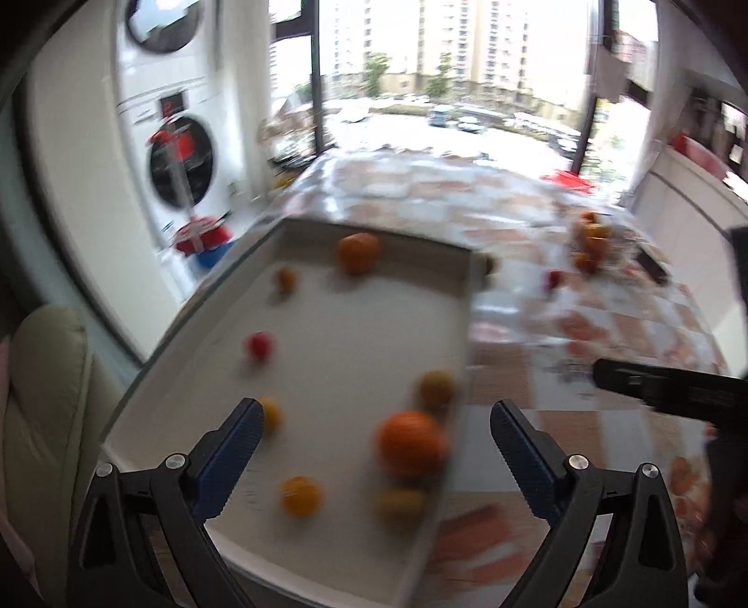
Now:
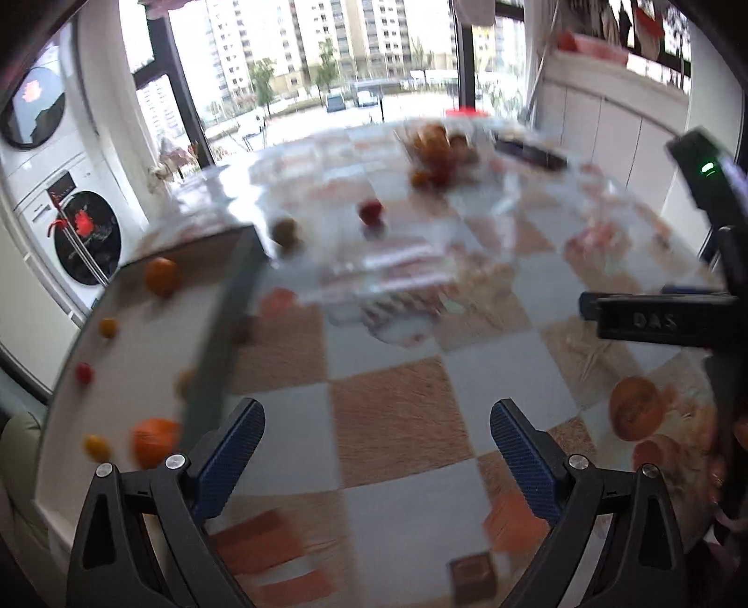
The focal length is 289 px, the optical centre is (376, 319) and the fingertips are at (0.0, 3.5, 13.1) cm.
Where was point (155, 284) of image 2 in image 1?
[354, 260]
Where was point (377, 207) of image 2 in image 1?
[560, 277]
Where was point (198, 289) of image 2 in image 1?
[398, 283]
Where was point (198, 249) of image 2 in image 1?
[401, 244]
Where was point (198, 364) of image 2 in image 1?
[460, 371]
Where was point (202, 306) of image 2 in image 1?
[417, 306]
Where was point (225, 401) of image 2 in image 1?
[463, 408]
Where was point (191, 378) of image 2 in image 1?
[455, 383]
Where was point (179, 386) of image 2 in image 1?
[429, 385]
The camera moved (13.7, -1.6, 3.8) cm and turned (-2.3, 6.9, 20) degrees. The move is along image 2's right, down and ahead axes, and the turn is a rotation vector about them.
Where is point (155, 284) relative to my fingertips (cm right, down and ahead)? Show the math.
Match in image 1: (354, 260)
Lens distortion: too large to triangulate
Depth by eye ≈ 21.3 cm
Right of the camera ≈ -20.8 cm
Down from the camera ≈ -3.3 cm
From the fingertips = (right, down, depth) − fingertips = (-20.8, -3.3, 21.3) − (0.0, 3.5, 13.1) = (-20.8, -6.8, 8.2) cm
Would the fingertips close on that exact spot? no
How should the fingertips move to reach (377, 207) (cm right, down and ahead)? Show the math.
Match in image 1: (560, 277)
Lens distortion: too large to triangulate
Depth by eye ≈ 24.2 cm
Right of the camera ≈ 0.1 cm
Down from the camera ≈ -9.9 cm
From the fingertips = (right, down, depth) − fingertips = (0.1, -9.9, 24.2) − (0.0, 3.5, 13.1) = (0.1, -13.4, 11.1) cm
Would the fingertips close on that exact spot? no
